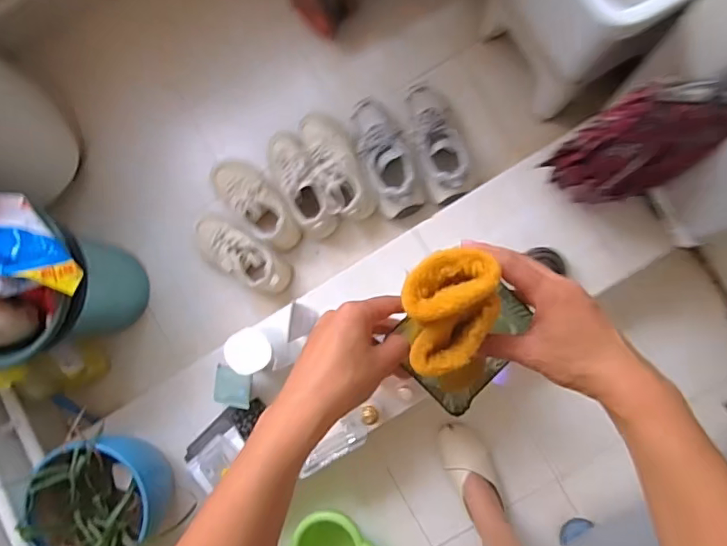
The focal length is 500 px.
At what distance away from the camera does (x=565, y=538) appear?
0.930 meters

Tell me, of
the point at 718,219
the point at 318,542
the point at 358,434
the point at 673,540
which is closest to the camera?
the point at 673,540

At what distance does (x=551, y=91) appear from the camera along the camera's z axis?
0.935 m

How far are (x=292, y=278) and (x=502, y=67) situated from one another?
0.612m

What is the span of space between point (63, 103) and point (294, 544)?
992 mm

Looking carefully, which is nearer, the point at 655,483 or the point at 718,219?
the point at 655,483

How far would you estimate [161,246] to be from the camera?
1092 millimetres

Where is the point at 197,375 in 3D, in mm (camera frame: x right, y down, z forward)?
(-316, 195, 958)

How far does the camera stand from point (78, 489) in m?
0.818

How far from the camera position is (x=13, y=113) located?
0.896 m

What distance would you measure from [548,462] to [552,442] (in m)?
0.040

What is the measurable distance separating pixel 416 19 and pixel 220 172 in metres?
0.549

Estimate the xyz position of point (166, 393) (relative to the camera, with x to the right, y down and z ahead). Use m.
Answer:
(-0.381, 0.233, 0.970)

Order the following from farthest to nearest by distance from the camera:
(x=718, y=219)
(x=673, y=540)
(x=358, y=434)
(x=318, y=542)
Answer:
(x=318, y=542)
(x=358, y=434)
(x=718, y=219)
(x=673, y=540)

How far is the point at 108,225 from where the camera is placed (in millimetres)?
1072

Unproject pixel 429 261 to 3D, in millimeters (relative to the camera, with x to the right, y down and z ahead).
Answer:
(47, -8, 353)

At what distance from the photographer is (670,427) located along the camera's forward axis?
0.303m

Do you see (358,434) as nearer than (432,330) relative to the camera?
No

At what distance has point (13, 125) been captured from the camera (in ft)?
2.905

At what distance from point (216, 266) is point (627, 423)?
0.878 metres

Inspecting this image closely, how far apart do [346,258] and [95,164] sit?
1.895ft

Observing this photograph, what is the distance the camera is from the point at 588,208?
0.873 meters

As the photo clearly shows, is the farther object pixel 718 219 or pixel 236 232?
pixel 236 232
